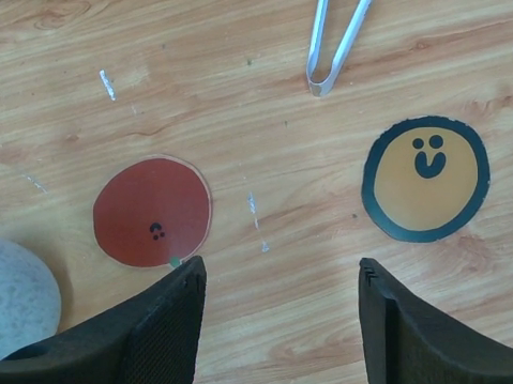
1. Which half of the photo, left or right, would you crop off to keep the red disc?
right
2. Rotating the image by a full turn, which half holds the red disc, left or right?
left
